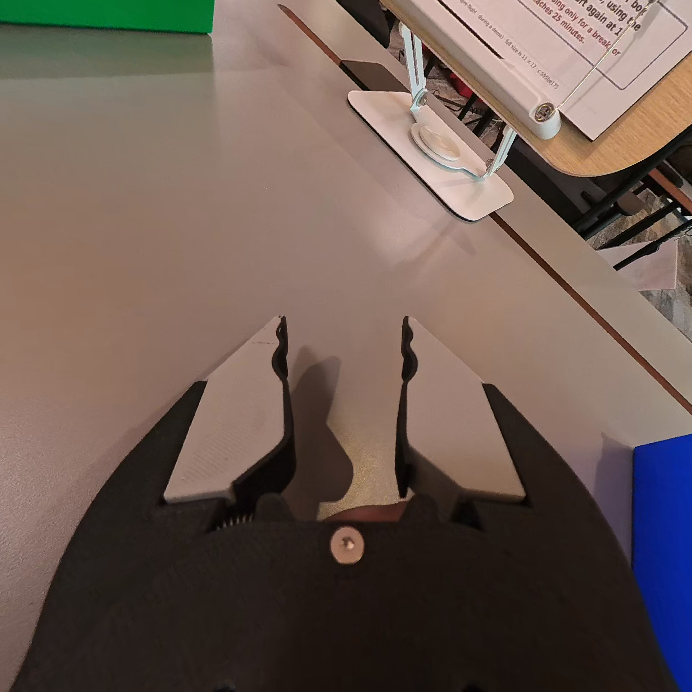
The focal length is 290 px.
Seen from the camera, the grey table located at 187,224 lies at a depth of 18.8cm.
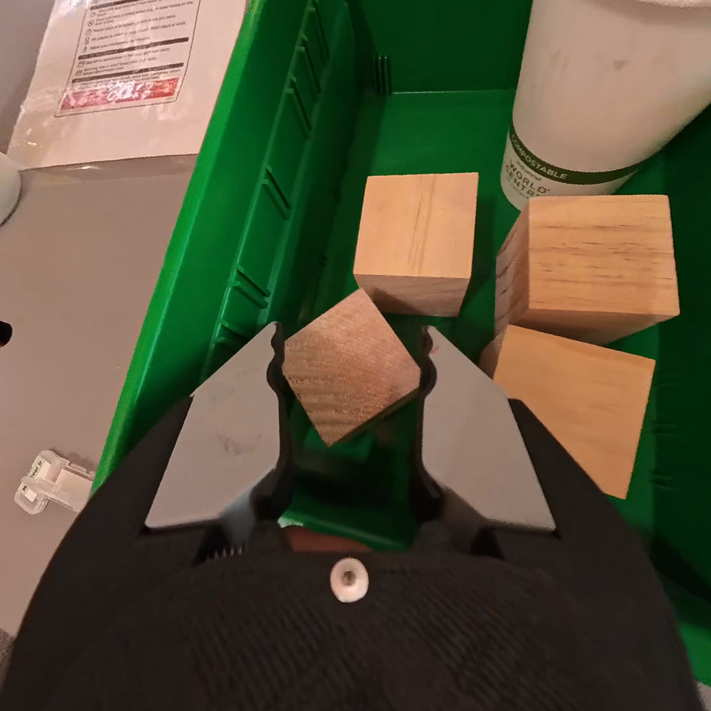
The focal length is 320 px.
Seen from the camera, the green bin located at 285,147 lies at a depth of 14.8cm.
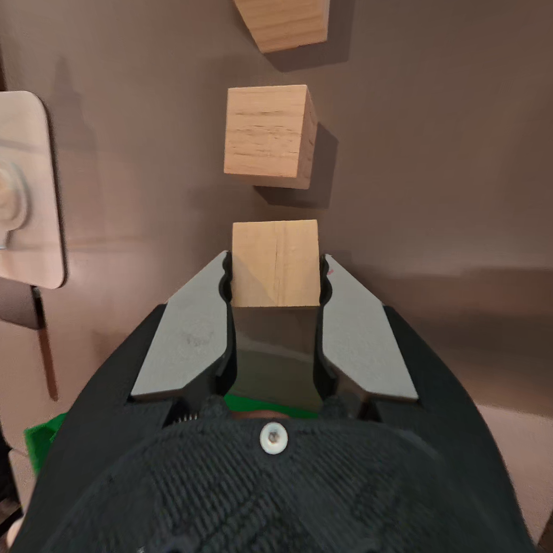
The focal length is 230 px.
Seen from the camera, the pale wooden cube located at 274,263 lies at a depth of 13.5cm.
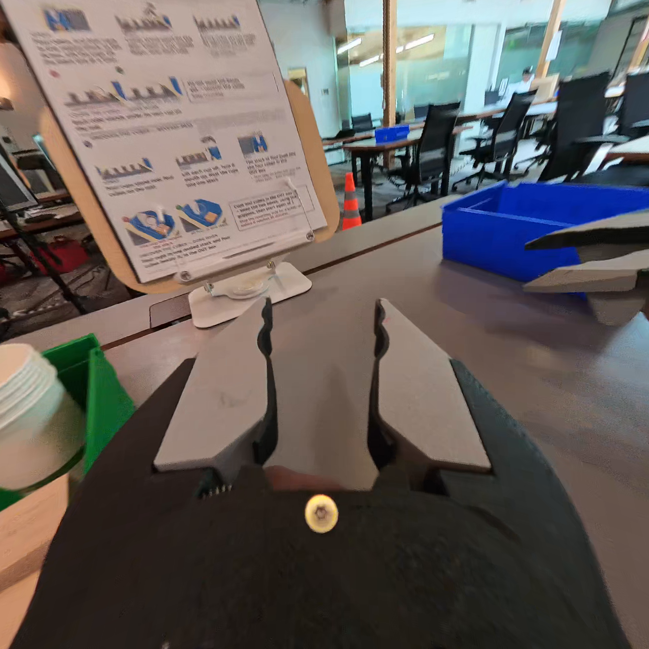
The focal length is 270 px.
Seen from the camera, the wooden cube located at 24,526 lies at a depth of 19.1cm.
